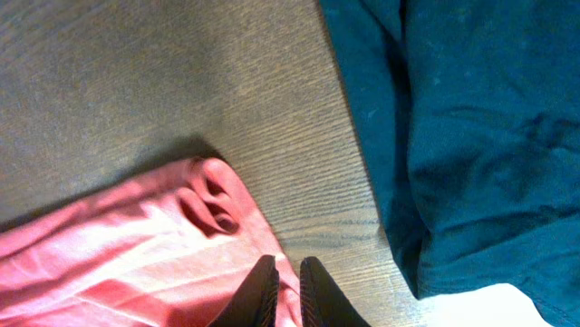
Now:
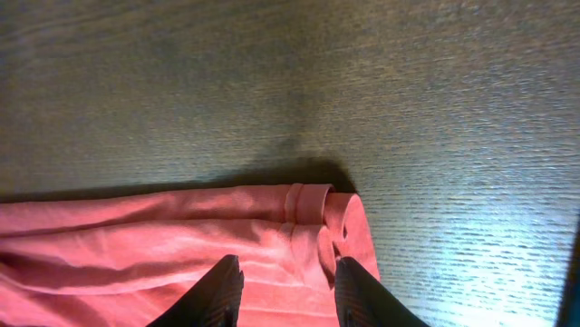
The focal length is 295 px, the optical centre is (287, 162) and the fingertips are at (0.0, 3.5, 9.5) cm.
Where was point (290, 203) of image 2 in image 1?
[164, 179]
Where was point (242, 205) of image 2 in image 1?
[133, 192]
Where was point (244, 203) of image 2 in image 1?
[134, 190]
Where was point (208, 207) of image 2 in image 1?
[110, 202]
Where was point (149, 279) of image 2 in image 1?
[82, 279]
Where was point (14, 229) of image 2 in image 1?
out of view
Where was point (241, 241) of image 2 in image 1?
[139, 221]
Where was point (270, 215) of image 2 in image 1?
[153, 193]
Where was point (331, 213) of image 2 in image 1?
[190, 176]
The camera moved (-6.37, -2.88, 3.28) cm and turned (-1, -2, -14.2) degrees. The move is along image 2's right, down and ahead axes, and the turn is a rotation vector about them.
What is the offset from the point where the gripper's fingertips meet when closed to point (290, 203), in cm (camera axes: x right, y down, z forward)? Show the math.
Match in image 1: (164, 179)
Lens distortion: small
Without the rotation = (164, 179) rotated by (1, 2, 14.2) degrees = (176, 145)
Shift in x = 176 - 290 = -114 px
Pixels from centre = 176 - 287 = -111 px
Depth = (focal length · move right - pixels from centre · move ahead) / shift = (295 · (-6.37) - (-111) · 3.28) / (-114) = (-1879.15 - (-364.08)) / (-114) = -1515.07 / (-114) = 13.3 cm
Right of the camera = (x - centre x) · depth / focal length = (290 - 287) · 13.3 / 295 = 0.1 cm
Down from the camera = (y - centre y) · depth / focal length = (203 - 162) · 13.3 / 295 = 1.8 cm
Offset = (right, down, depth) - fingertips = (0.1, 1.8, 13.3) - (0.0, 3.5, 9.5) = (0.1, -1.7, 3.8) cm
Between the fingers? no
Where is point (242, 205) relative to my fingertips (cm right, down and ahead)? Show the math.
Match in image 1: (133, 192)
Lens distortion: small
Without the rotation = (133, 192) rotated by (1, 2, 14.2) degrees = (144, 150)
Shift in x = 144 - 242 = -98 px
Pixels from centre = 144 - 287 = -143 px
Depth = (focal length · move right - pixels from centre · move ahead) / shift = (295 · (-6.37) - (-143) · 3.28) / (-98) = (-1879.15 - (-469.04)) / (-98) = -1410.11 / (-98) = 14.4 cm
Right of the camera = (x - centre x) · depth / focal length = (242 - 287) · 14.4 / 295 = -2.2 cm
Down from the camera = (y - centre y) · depth / focal length = (205 - 162) · 14.4 / 295 = 2.1 cm
Offset = (right, down, depth) - fingertips = (-2.2, 2.1, 14.4) - (0.0, 3.5, 9.5) = (-2.2, -1.4, 4.9) cm
Between the fingers? no
